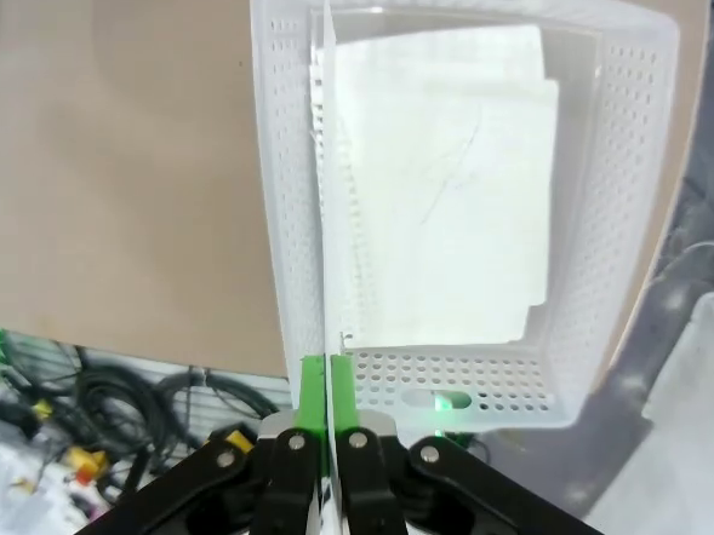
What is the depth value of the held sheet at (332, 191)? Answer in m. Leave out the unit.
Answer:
0.295
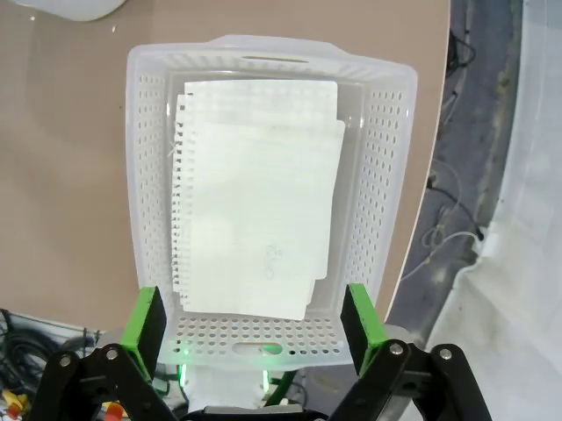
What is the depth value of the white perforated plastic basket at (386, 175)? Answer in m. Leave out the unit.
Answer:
0.255
